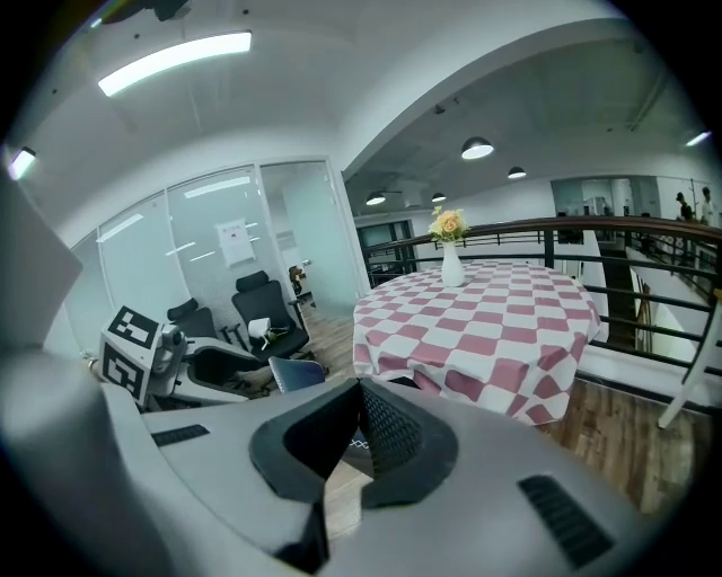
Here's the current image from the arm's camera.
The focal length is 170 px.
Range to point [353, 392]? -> 3.8 inches
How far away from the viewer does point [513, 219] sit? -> 154.8 inches
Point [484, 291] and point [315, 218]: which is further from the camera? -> Point [315, 218]
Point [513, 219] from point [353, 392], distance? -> 255.1 inches
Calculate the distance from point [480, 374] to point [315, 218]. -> 95.0 inches
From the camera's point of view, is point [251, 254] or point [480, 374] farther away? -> Point [251, 254]
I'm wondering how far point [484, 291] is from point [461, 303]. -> 5.6 inches
